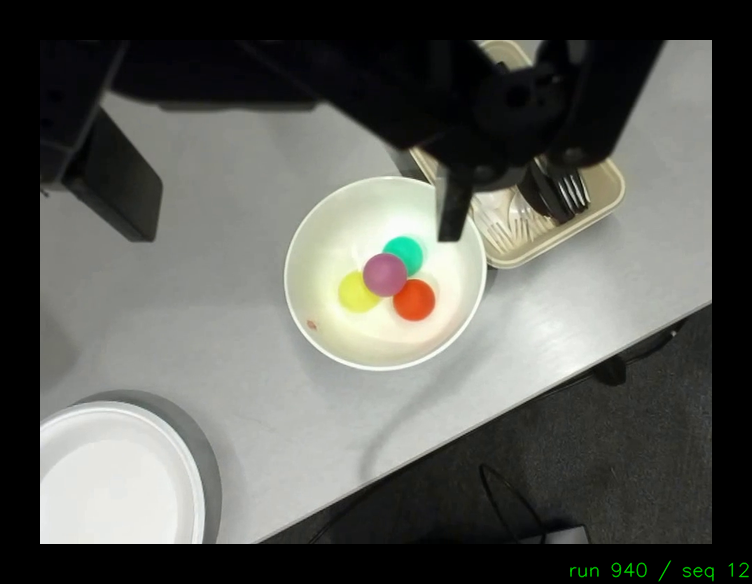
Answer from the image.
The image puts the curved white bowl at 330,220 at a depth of 49.0 cm.
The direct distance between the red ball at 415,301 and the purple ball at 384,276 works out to 4.1 cm.
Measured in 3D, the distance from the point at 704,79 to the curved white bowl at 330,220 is 42.7 cm.
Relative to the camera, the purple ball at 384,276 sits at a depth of 46.6 cm.
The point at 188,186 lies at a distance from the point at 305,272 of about 20.2 cm.
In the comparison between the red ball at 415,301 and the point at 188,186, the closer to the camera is the red ball at 415,301.
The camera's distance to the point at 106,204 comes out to 13.4 cm.
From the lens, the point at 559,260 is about 49.8 cm away.
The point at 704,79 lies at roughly 53.2 cm from the camera.
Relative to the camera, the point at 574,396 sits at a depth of 121.6 cm.
